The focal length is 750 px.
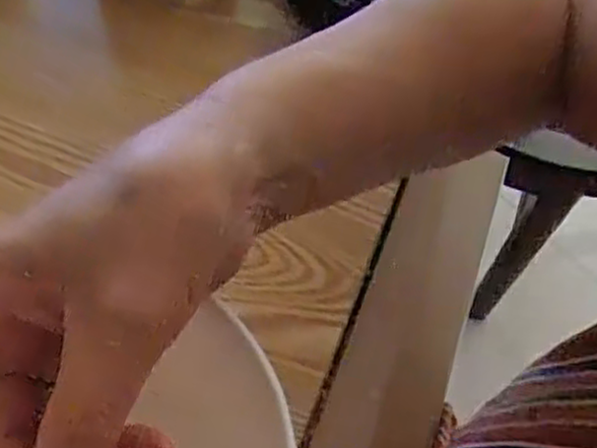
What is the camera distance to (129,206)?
209mm

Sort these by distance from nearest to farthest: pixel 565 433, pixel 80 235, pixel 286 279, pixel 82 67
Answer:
1. pixel 80 235
2. pixel 565 433
3. pixel 286 279
4. pixel 82 67

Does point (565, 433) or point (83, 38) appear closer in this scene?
point (565, 433)

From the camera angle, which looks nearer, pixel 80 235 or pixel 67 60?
pixel 80 235

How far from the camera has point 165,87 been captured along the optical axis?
1.607 ft

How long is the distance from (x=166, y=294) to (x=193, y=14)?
0.339 m

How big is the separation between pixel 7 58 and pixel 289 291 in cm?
25.4

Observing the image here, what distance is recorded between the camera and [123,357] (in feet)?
0.683

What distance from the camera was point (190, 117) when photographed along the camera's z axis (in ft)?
0.749

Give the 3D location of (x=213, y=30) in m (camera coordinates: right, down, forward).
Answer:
(-0.059, -0.132, 0.508)

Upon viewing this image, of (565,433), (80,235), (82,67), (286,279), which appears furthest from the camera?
(82,67)

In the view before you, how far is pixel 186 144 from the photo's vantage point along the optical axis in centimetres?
22.3

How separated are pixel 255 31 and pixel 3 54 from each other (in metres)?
0.173

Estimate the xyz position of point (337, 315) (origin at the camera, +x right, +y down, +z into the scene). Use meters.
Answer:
(0.020, 0.050, 0.417)

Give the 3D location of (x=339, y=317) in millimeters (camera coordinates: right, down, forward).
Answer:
(21, 51, 416)

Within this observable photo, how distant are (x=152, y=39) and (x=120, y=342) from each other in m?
0.334

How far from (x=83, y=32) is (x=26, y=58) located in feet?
0.140

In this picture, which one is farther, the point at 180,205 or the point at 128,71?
the point at 128,71

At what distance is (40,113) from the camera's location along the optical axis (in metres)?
0.467

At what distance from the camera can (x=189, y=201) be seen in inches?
8.56

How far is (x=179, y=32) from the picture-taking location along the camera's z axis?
0.503 metres

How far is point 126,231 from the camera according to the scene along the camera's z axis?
208 millimetres

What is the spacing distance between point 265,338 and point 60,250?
214 millimetres
